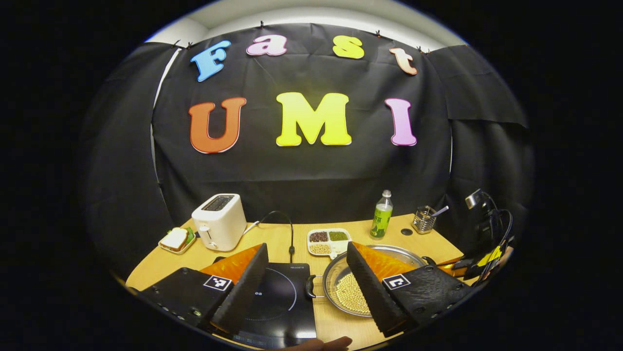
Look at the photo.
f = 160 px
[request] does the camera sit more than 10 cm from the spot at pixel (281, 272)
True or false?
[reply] True
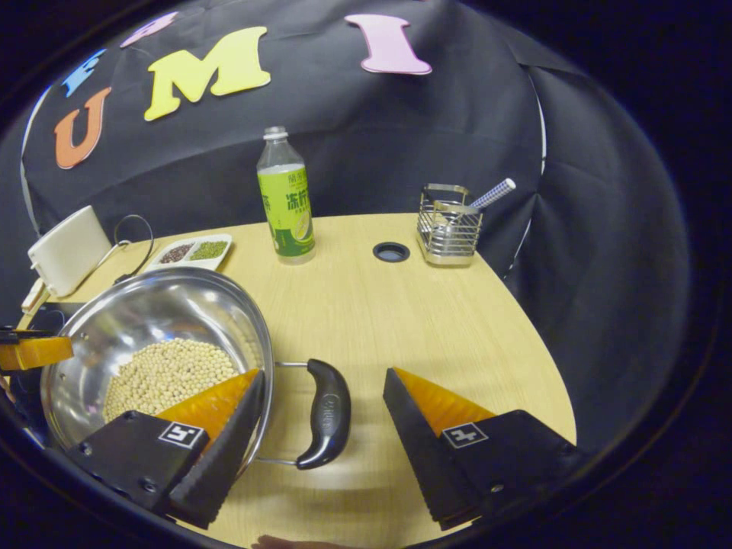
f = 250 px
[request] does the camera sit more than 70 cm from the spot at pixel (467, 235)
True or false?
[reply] False
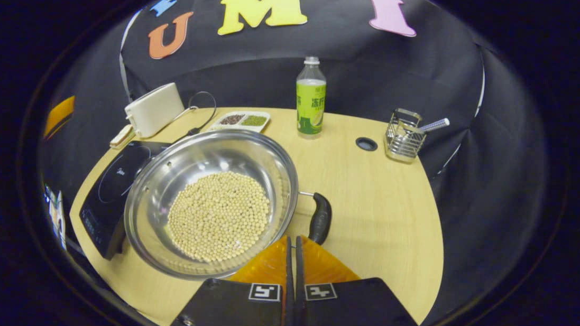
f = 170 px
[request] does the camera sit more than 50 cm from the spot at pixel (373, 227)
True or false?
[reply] False
